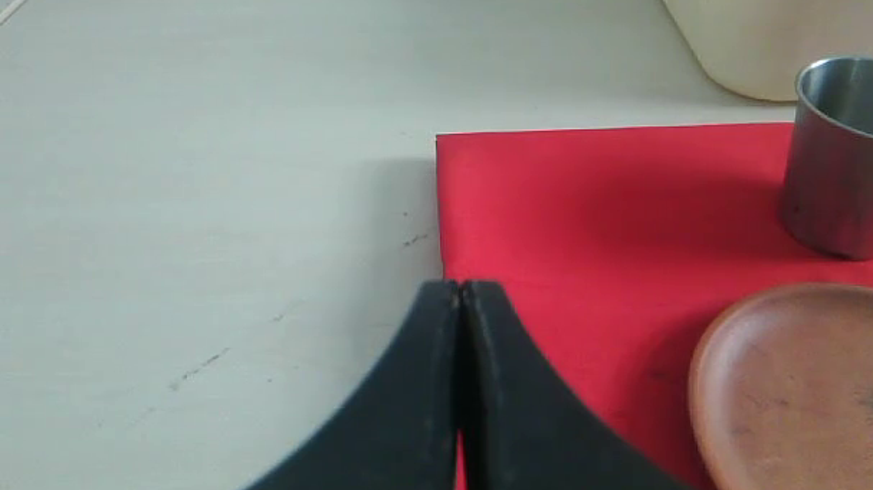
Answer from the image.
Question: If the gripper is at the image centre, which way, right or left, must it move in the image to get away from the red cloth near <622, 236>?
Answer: left

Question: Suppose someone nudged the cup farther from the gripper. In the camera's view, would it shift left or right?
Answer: right

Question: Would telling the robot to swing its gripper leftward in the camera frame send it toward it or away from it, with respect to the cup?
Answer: away from it

